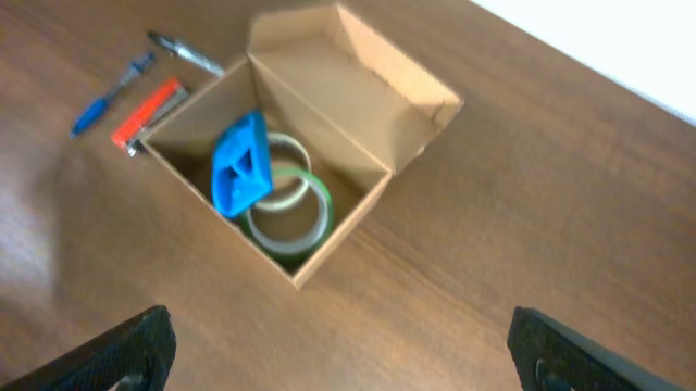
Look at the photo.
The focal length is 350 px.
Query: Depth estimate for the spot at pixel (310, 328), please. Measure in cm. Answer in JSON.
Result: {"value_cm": 37.7}
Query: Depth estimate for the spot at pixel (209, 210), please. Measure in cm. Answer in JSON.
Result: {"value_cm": 40.4}
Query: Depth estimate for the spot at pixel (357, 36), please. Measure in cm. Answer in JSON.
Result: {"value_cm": 42.3}
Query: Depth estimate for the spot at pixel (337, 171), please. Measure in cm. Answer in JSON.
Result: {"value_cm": 42.2}
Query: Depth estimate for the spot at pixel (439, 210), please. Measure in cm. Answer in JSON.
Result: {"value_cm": 42.9}
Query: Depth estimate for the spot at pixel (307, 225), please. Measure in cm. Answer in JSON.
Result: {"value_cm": 40.5}
